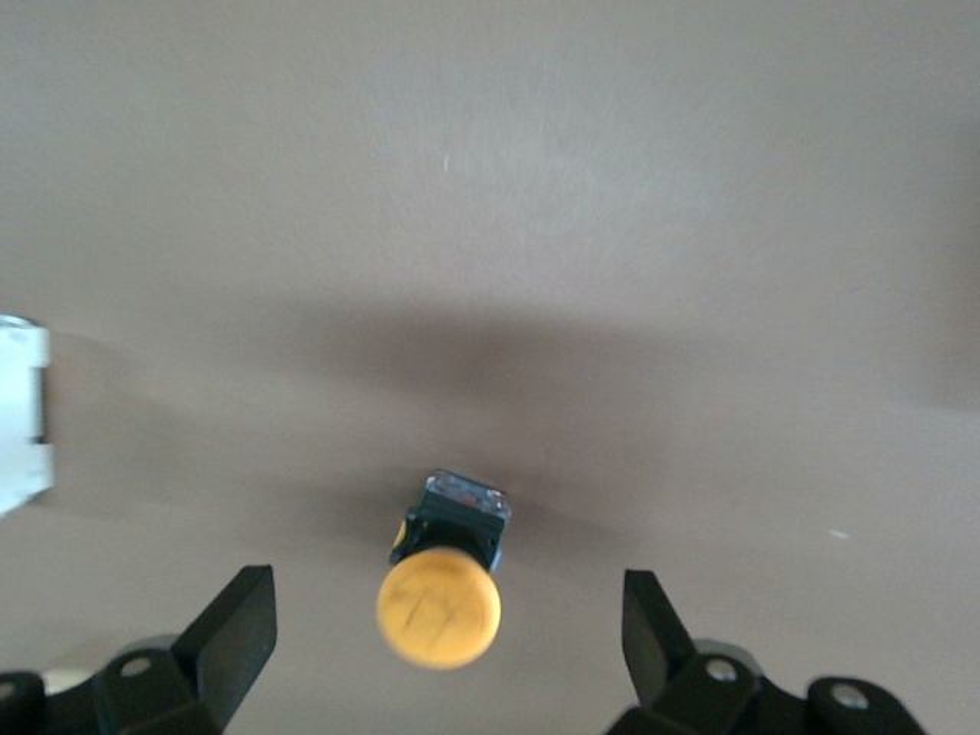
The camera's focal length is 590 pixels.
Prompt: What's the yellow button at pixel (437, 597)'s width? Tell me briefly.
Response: About 3.8 centimeters.

